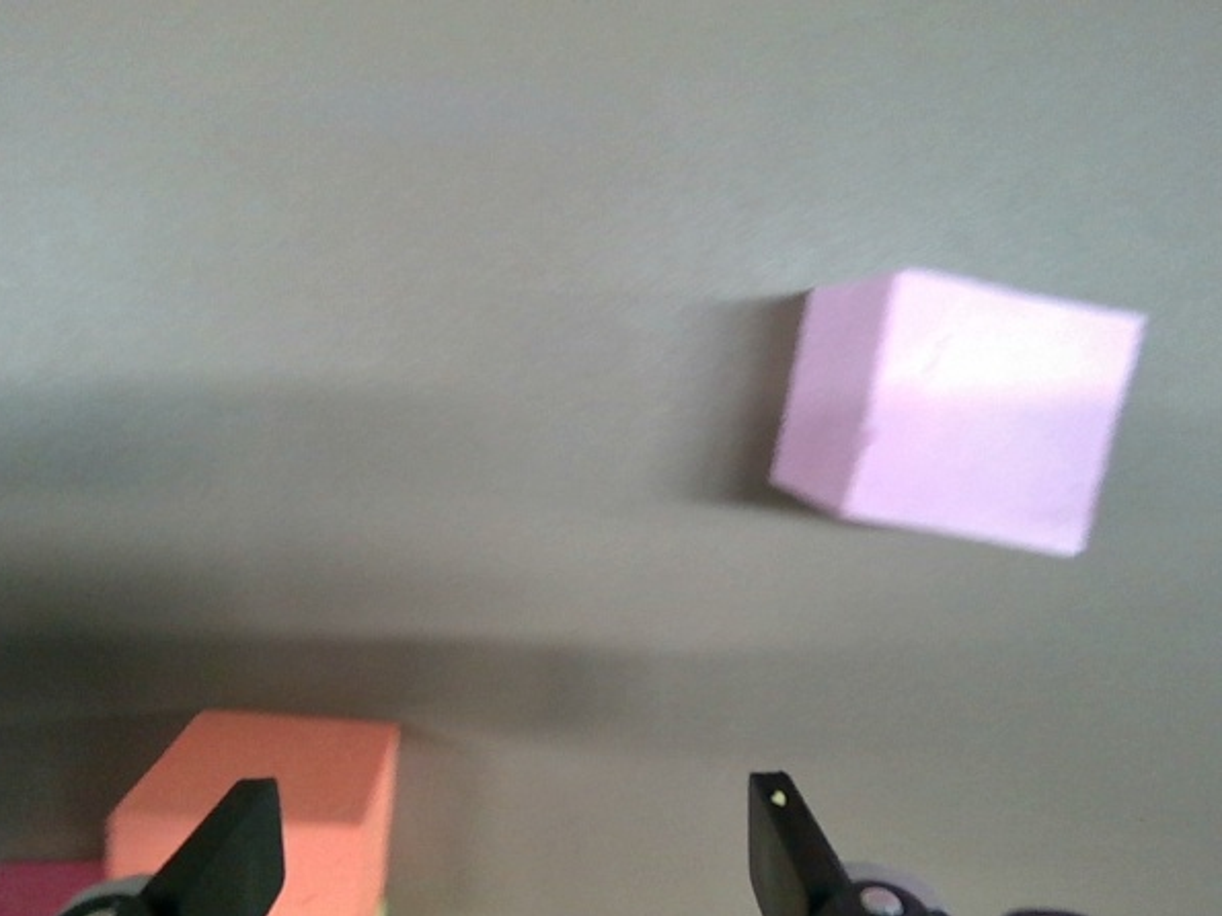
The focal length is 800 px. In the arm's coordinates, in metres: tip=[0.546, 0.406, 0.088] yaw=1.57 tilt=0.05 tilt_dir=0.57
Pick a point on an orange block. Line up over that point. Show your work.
Orange block: pixel (333, 765)
Spot straight below the gripper: (524, 638)
Offset right in the image ≈ -0.054 m
Offset up in the image ≈ -0.026 m
Image right, in the arm's axes = (cos(yaw), sin(yaw)) = (cos(1.57), sin(1.57)) = (0.001, 1.000)
Image up, in the arm's axes = (-sin(yaw), cos(yaw)) = (-1.000, 0.001)
Move = offset right × image right + offset up × image up = -0.054 × (0.001, 1.000) + (-0.026) × (-1.000, 0.001) = (0.026, -0.054) m
Goal = tip + move = (0.546, 0.406) + (0.026, -0.054) = (0.572, 0.352) m
Length of the move = √(0.026² + (-0.054)²) = 0.060 m
Lined up already (within 0.02 m)? 0.060 ≥ 0.02, so no
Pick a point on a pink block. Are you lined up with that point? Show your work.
Pink block: pixel (956, 405)
Spot straight below the gripper: (524, 638)
Offset right in the image ≈ 0.106 m
Offset up in the image ≈ 0.074 m
Image right, in the arm's axes = (cos(yaw), sin(yaw)) = (cos(1.57), sin(1.57)) = (0.001, 1.000)
Image up, in the arm's axes = (-sin(yaw), cos(yaw)) = (-1.000, 0.001)
Move = offset right × image right + offset up × image up = 0.106 × (0.001, 1.000) + 0.074 × (-1.000, 0.001) = (-0.074, 0.106) m
Goal = tip + move = (0.546, 0.406) + (-0.074, 0.106) = (0.472, 0.512) m
Length of the move = √((-0.074)² + 0.106²) = 0.129 m
Lined up (within 0.02 m)? 0.129 ≥ 0.02, so no
